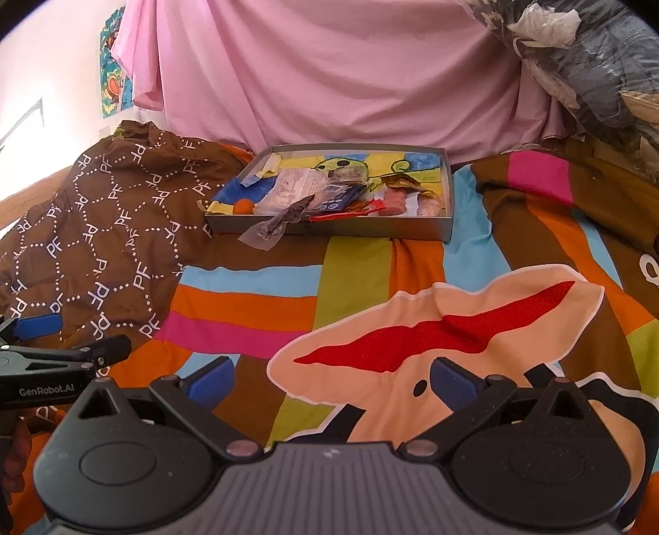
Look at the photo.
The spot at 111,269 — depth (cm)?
34.2 centimetres.
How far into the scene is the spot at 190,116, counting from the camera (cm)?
Around 55.6 centimetres.
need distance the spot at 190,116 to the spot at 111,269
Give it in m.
They're about 0.418 metres apart.
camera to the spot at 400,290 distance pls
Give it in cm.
Close to 32.1 centimetres.
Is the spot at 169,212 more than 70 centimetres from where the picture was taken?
Nope.
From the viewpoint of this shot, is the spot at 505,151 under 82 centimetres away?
Yep.
